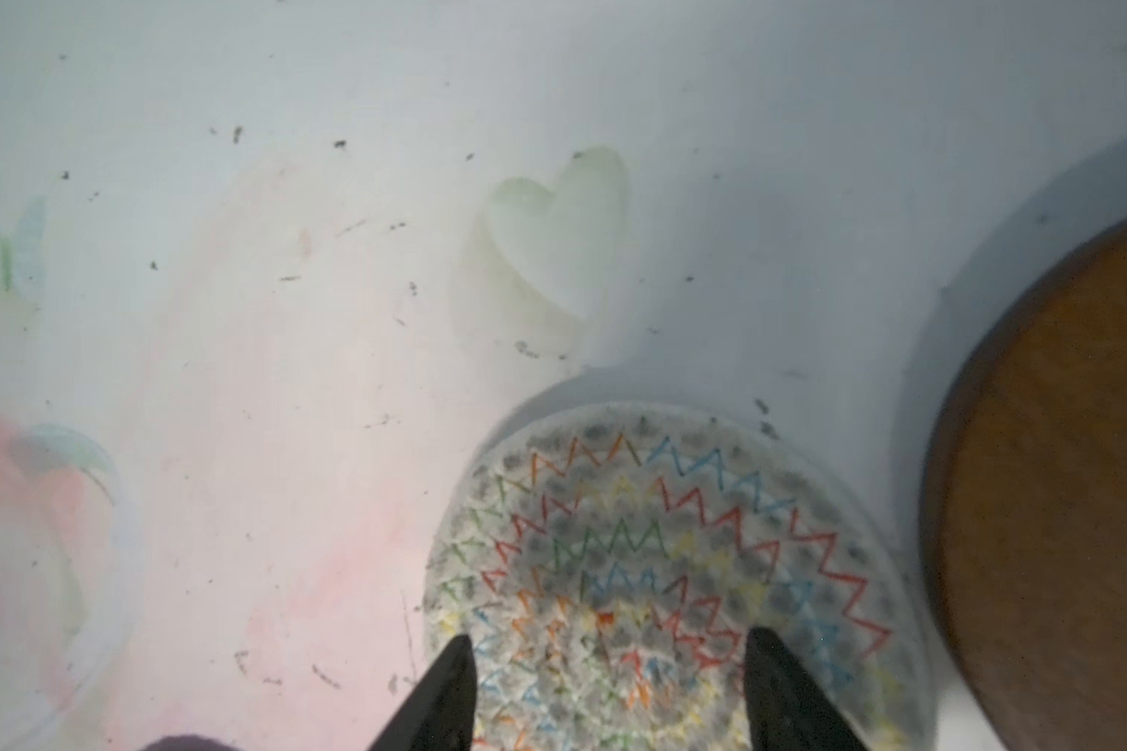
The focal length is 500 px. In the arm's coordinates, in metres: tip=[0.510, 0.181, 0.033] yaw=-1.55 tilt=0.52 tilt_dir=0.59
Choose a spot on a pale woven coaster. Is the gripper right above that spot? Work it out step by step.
Pale woven coaster: at (650, 584)
Spot straight below the gripper: (620, 617)
Error right in the picture ≈ 0.007 m
Error up in the picture ≈ 0.008 m
Picture right, in the arm's axes = (cos(yaw), sin(yaw)) = (cos(-1.55), sin(-1.55)) = (0.021, -1.000)
Picture up, in the arm's axes = (-sin(yaw), cos(yaw)) = (1.000, 0.021)
Move = error right · picture right + error up · picture up = 0.007 · (0.021, -1.000) + 0.008 · (1.000, 0.021) = (0.008, -0.007) m
Target = tip + move = (0.510, 0.181) + (0.008, -0.007) = (0.518, 0.174) m
Distance to move = √(0.008² + (-0.007)²) = 0.011 m
Lined up (within 0.02 m)? 0.011 < 0.02, so yes
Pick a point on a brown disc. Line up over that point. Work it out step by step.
Brown disc: at (1126, 485)
Spot straight below the gripper: (620, 617)
Error right in the picture ≈ 0.083 m
Error up in the picture ≈ 0.035 m
Picture right, in the arm's axes = (cos(yaw), sin(yaw)) = (cos(-1.55), sin(-1.55)) = (0.021, -1.000)
Picture up, in the arm's axes = (-sin(yaw), cos(yaw)) = (1.000, 0.021)
Move = error right · picture right + error up · picture up = 0.083 · (0.021, -1.000) + 0.035 · (1.000, 0.021) = (0.037, -0.082) m
Target = tip + move = (0.510, 0.181) + (0.037, -0.082) = (0.547, 0.099) m
Distance to move = √(0.037² + (-0.082)²) = 0.090 m
Lined up before moving (within 0.02 m)? 0.090 ≥ 0.02, so no
